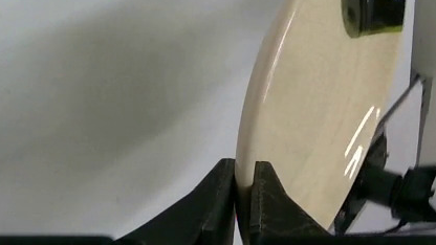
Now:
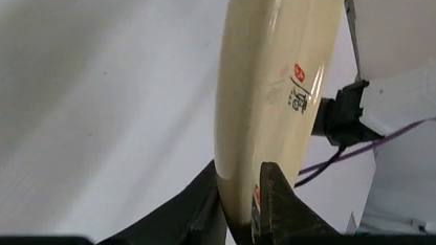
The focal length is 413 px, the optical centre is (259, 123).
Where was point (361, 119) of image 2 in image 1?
[430, 200]
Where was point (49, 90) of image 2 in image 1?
[216, 78]
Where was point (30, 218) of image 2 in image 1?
[169, 176]
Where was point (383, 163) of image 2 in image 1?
out of view
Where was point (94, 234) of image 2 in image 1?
hidden
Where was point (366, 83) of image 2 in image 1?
out of view
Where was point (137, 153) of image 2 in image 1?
hidden
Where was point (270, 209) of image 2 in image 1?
on the gripper
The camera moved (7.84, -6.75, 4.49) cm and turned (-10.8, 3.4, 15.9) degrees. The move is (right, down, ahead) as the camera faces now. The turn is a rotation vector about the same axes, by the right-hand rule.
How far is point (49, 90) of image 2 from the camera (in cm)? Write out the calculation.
Match in image 1: (216, 78)
Lens distortion: small
Corrected for the turn = (216, 78) rotated by (10.8, -3.4, -15.9) degrees = (167, 15)
Parallax in x = 167 − 49 = 118 px
Pixels from centre = 167 − 259 = -92 px
Depth = (focal length × move right − pixels from centre × move ahead) / parallax = (413 × 7.84 − (-92) × 4.49) / 118 = (3237.92 − (-413.08)) / 118 = 3651 / 118 = 30.9 cm
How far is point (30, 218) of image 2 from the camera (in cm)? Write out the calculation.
Match in image 1: (169, 176)
Lens distortion: small
Corrected for the turn = (169, 176) rotated by (10.8, -3.4, -15.9) degrees = (152, 125)
Parallax in x = 152 − 30 = 122 px
Pixels from centre = 152 − 259 = -107 px
Depth = (focal length × move right − pixels from centre × move ahead) / parallax = (413 × 7.84 − (-107) × 4.49) / 122 = (3237.92 − (-480.43)) / 122 = 3718.35 / 122 = 30.5 cm
